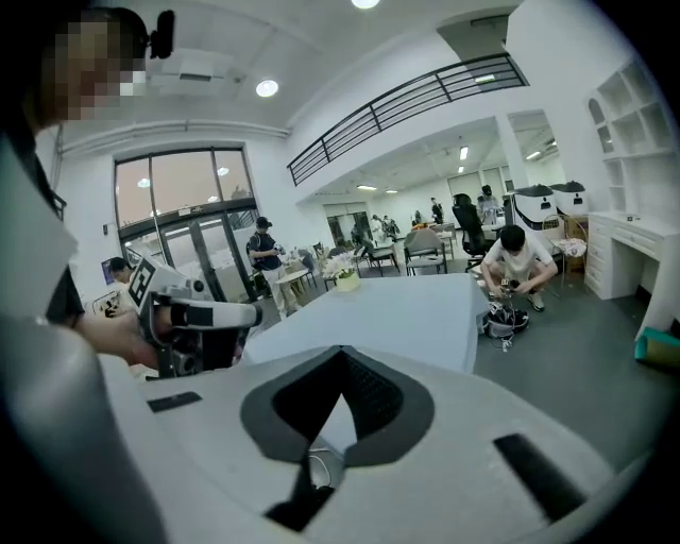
1. What's the depth of pixel (247, 286) in this frame (m)?
I'd say 3.82 metres.
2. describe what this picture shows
A fisheye view past a gripper's pale body and dark jaws toward a table with a pale cover and flowers on it, with someone holding a similar device at left, a person crouching over a bag at right, and more people and chairs in a large white room behind.
3. As seen in the photo, which lies farther from the camera: pixel (217, 167) or pixel (290, 147)?
Looks like pixel (290, 147).
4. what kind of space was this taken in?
A bright, white-walled indoor room with high ceilings, a railed upper level and a dark grey floor.
5. Is the camera closer to pixel (215, 179) than to the table seen at (392, 307)? True or false?
false
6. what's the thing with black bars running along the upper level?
It's a black metal railing along the edge of a balcony or mezzanine.
